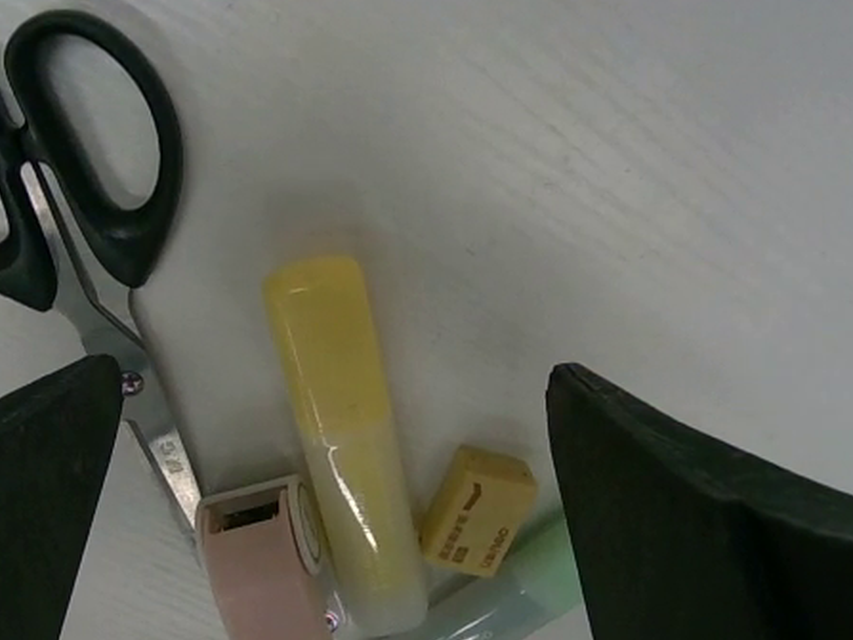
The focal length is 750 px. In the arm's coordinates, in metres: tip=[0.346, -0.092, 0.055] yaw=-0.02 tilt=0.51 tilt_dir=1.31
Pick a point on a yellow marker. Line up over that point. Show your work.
Yellow marker: at (315, 297)
Spot straight below the gripper: (320, 325)
Offset right in the image: about -0.001 m
Offset up in the image: about 0.007 m
Image right, in the arm's axes = (cos(yaw), sin(yaw)) = (cos(-0.02), sin(-0.02)) = (1.000, -0.020)
Image up, in the arm's axes = (-sin(yaw), cos(yaw)) = (0.020, 1.000)
Move = offset right * image right + offset up * image up = -0.001 * (1.000, -0.020) + 0.007 * (0.020, 1.000) = (-0.001, 0.007) m
New position = tip + move = (0.346, -0.092) + (-0.001, 0.007) = (0.345, -0.085) m
Distance to move = sqrt((-0.001)^2 + 0.007^2) = 0.007 m
Lined up already (within 0.02 m)? 0.007 < 0.02, so yes
